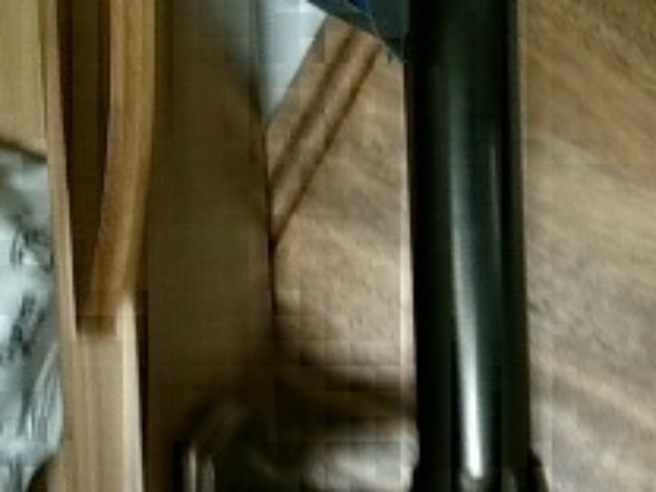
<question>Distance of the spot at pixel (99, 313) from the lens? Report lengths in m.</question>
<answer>0.156 metres</answer>
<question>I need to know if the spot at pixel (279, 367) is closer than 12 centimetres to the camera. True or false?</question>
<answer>false</answer>
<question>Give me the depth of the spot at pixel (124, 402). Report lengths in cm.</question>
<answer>15.6 centimetres</answer>
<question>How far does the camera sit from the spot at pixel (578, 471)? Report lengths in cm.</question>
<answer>23.2 centimetres</answer>
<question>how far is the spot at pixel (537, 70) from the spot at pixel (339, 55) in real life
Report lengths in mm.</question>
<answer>48 millimetres</answer>
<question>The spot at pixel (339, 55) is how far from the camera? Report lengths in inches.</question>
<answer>9.4 inches</answer>
